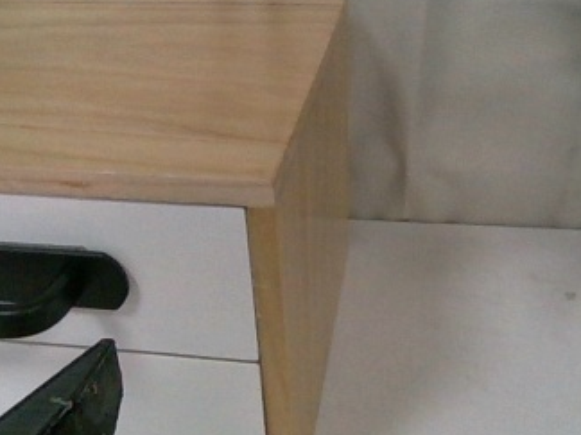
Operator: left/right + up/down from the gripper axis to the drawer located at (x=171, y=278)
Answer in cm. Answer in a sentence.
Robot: It's 7.8cm to the left and 10.6cm down in the gripper's frame.
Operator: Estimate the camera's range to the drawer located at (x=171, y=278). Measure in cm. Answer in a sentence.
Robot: It's 29.3cm away.
